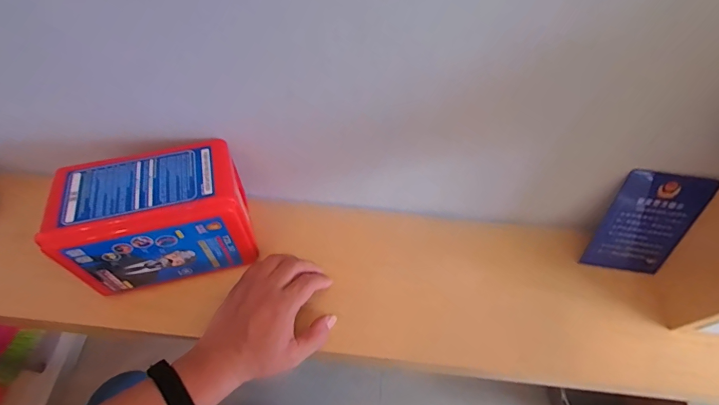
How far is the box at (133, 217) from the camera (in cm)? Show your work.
Endpoints: (35, 241), (245, 194)
Real span ≈ 26.1 cm
Span in the image = sqrt((245 - 35)^2 + (241 - 194)^2) = 215 px
Focal length ≈ 400 px
Depth = focal length * real span / span in the image = 400 * 26.1 / 215 = 48.6 cm
